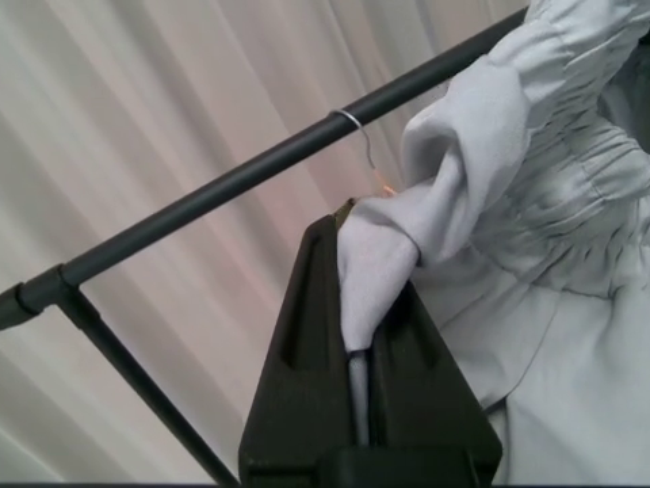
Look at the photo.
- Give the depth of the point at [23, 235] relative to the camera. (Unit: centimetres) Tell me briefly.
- The distance from the camera to the point at [23, 235] is 98.1 centimetres.
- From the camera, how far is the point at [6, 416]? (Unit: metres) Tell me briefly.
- The depth of the point at [6, 416] is 1.119 metres.
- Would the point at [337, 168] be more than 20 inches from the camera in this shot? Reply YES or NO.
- YES
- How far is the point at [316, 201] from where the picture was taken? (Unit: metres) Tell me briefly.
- The point at [316, 201] sits 1.157 metres from the camera.
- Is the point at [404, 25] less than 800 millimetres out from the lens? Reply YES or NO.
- NO
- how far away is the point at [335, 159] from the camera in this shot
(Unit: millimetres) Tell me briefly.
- From the viewpoint of this photo, the point at [335, 159] is 1115 millimetres away.
